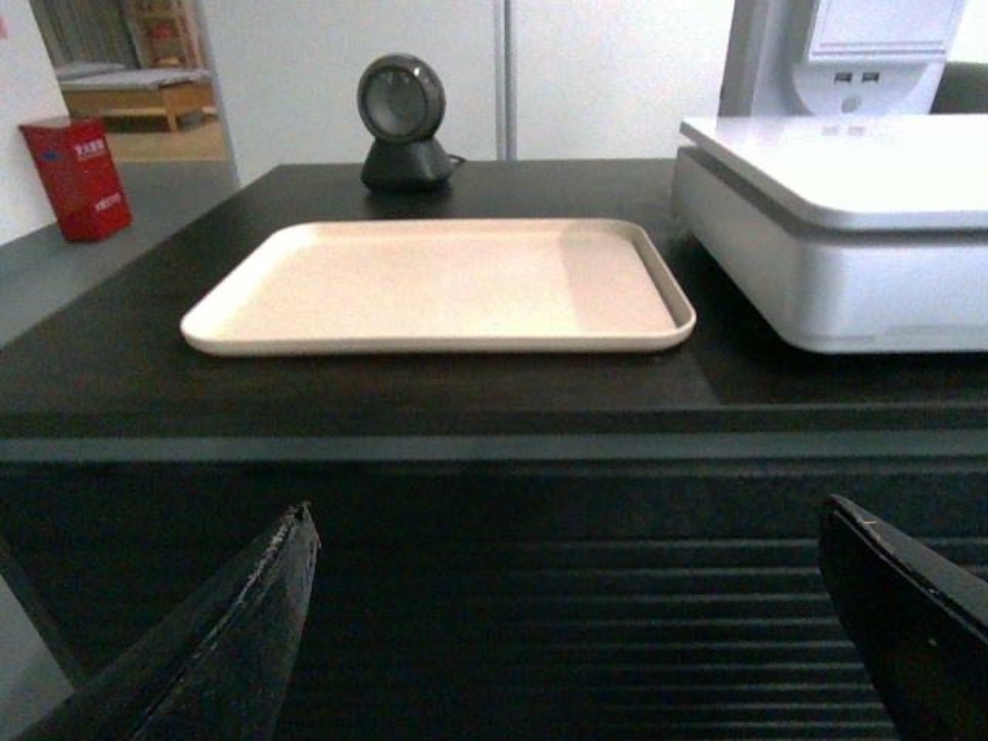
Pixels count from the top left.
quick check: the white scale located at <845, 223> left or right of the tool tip Right, no doubt.
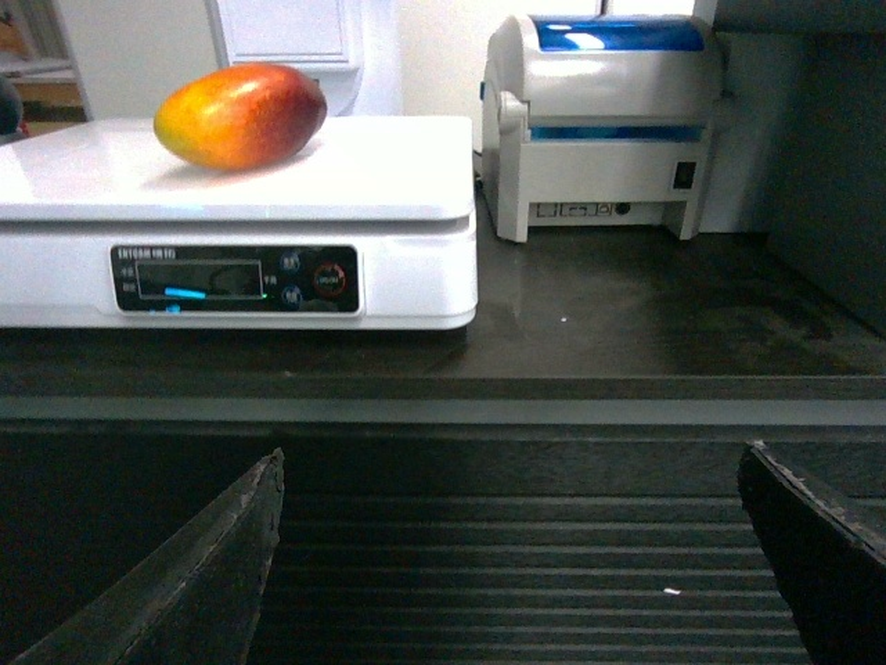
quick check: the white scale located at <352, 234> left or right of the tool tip Left, no doubt.
